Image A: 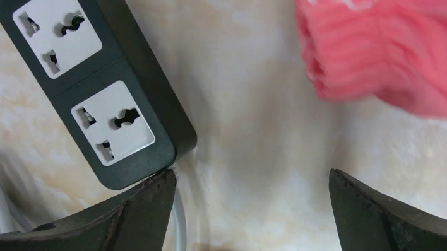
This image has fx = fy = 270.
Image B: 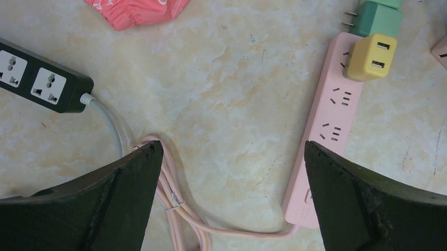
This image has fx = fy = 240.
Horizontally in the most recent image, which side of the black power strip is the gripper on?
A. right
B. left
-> A
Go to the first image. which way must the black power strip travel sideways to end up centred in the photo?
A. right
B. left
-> A
